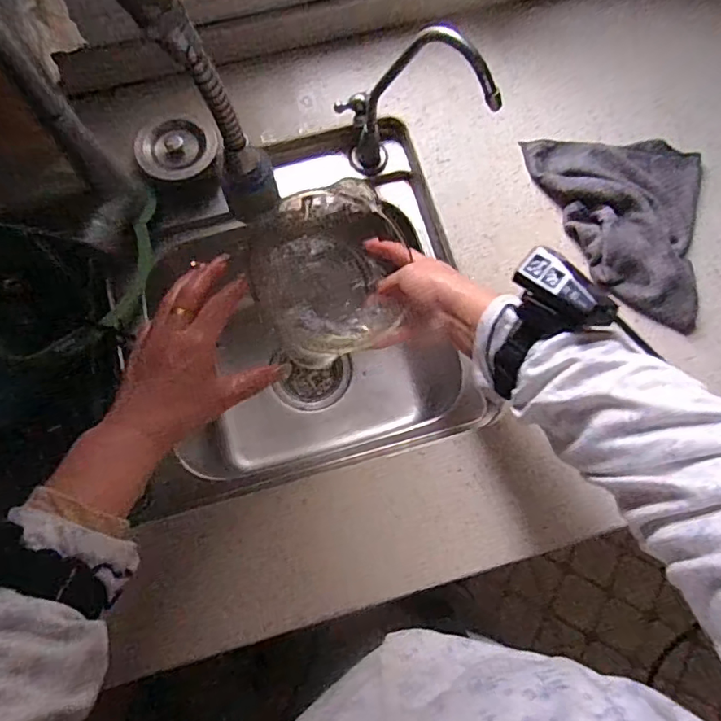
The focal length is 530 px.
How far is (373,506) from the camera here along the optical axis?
485 millimetres

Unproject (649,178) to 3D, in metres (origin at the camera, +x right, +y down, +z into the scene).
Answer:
(0.301, -0.189, 0.551)

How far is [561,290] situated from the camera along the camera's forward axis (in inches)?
13.92

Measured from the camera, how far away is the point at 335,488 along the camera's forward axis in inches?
19.24

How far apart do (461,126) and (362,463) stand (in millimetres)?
380

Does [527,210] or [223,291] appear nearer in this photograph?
[223,291]

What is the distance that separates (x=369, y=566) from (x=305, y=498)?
3.26 inches

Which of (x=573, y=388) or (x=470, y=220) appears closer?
(x=573, y=388)

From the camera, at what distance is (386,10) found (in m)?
0.605

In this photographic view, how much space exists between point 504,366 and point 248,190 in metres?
0.225

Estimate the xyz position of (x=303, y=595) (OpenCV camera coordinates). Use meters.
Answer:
(-0.049, 0.202, 0.455)

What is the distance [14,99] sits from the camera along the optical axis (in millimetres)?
542

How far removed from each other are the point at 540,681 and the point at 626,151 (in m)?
0.530

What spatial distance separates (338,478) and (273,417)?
232 mm

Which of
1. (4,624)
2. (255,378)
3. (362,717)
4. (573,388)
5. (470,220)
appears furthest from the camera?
(470,220)

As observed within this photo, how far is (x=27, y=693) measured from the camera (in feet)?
0.804

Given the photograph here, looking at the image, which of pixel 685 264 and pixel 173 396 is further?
pixel 685 264

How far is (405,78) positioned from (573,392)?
1.410 feet

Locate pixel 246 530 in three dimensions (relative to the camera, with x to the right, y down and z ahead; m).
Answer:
(-0.100, 0.149, 0.464)

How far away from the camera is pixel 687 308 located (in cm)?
52.5

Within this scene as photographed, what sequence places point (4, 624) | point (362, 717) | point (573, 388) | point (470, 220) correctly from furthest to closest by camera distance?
1. point (470, 220)
2. point (573, 388)
3. point (362, 717)
4. point (4, 624)

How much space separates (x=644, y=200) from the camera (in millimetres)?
529

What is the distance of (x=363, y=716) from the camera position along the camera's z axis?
288mm
